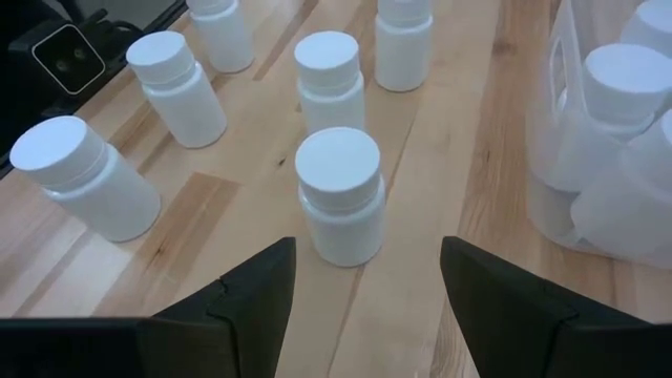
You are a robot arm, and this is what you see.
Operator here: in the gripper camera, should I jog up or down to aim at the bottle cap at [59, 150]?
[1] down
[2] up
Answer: [2]
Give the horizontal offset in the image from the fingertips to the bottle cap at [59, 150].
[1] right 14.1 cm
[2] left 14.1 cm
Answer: [2]
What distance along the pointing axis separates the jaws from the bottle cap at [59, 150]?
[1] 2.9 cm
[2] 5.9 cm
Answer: [2]
